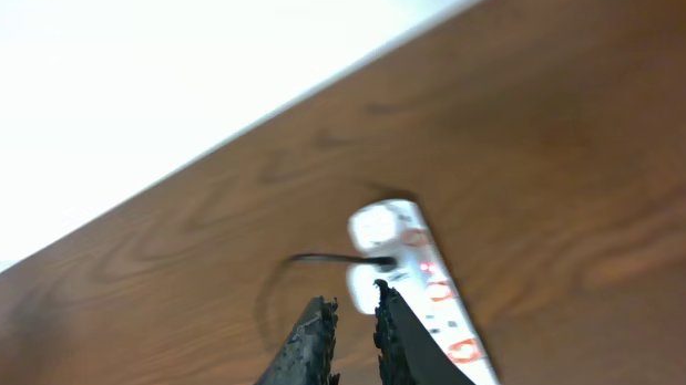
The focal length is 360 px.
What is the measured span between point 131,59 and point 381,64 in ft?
0.972

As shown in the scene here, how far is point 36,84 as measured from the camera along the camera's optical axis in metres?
0.378

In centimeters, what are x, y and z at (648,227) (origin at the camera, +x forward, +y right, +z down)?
(30.6, 26.2, 3.0)

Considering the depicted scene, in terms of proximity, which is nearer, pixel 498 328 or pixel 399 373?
pixel 399 373

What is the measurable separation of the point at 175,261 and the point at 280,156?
8.43 inches

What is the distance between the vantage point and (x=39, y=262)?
2.102ft

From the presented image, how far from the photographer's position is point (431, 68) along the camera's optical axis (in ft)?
1.450

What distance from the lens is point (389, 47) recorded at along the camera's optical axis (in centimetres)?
48.1

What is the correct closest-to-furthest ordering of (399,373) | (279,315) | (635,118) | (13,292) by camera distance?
(399,373)
(635,118)
(279,315)
(13,292)

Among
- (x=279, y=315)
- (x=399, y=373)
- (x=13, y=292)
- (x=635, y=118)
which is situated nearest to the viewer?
(x=399, y=373)

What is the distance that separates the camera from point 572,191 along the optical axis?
342mm

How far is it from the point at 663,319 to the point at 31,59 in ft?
2.019

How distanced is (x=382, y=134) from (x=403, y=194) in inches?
3.28

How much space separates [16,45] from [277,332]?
1.285 feet

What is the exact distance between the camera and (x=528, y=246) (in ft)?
1.127

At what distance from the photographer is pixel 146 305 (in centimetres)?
50.6

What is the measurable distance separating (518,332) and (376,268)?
138mm

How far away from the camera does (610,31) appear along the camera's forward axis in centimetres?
36.8

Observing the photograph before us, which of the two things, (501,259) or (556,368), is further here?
(501,259)

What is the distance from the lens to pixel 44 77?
14.77 inches

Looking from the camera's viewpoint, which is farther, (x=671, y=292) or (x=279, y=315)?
(x=279, y=315)

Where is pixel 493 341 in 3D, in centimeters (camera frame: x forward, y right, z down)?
(32.5, 13.7, 13.5)

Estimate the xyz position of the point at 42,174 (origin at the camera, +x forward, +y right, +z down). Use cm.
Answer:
(49.0, -41.4, -2.5)
